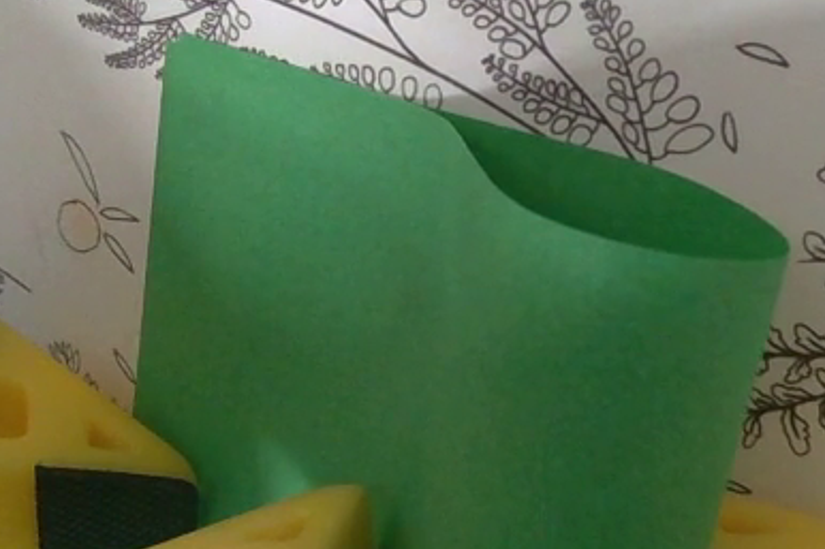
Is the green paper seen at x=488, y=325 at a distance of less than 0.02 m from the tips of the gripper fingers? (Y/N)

N

